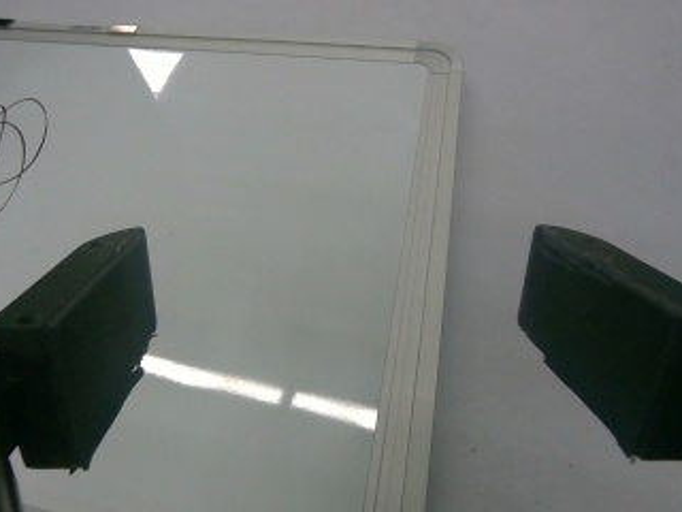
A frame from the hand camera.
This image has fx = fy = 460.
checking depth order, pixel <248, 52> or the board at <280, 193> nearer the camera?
The nearer one is the board at <280, 193>.
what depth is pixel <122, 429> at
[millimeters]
I'd estimate 147 millimeters.
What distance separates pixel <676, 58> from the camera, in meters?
Approximately 0.260 meters.
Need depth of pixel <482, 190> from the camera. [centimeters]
Roughly 20.9 centimeters.
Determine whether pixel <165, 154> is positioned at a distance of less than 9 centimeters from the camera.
No
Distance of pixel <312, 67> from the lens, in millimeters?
I'd estimate 253 millimeters.
